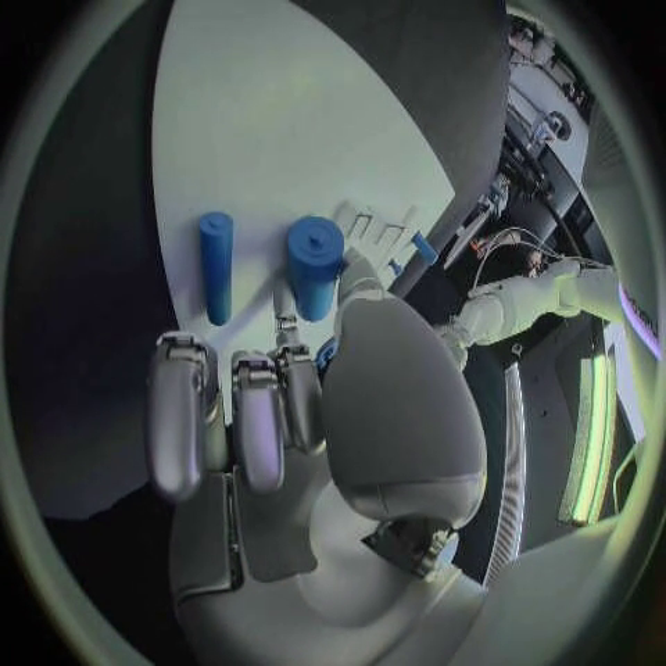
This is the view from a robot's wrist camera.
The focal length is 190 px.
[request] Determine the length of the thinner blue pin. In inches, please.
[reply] Approx. 1.9 inches.
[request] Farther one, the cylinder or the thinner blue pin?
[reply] The cylinder.
